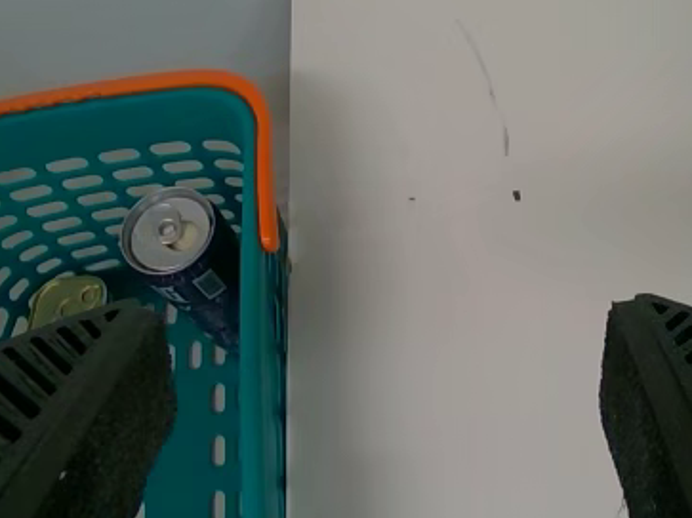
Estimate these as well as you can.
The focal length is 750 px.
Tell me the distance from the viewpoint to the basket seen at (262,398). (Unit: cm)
31.8

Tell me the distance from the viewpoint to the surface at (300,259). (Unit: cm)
41.4

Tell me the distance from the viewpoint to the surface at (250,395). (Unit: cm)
31.6

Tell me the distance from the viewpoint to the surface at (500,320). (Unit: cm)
37.4

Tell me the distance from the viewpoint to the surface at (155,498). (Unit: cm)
52.0

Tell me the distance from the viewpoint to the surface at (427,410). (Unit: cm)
36.4

